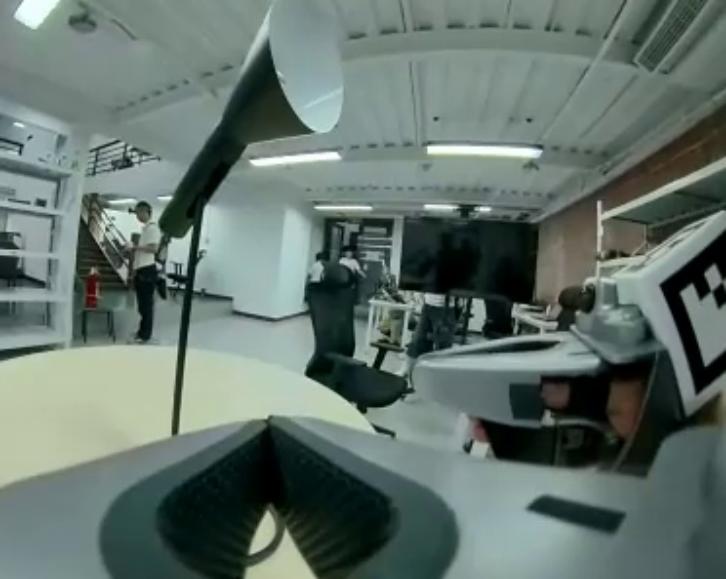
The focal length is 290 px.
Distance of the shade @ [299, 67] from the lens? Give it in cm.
23.9
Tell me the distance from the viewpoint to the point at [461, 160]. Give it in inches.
171.0
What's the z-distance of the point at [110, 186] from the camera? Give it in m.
4.510
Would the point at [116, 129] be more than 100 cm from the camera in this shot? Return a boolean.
True
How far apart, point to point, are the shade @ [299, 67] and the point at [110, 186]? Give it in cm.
700.9
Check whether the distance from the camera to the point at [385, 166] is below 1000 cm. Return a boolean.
True
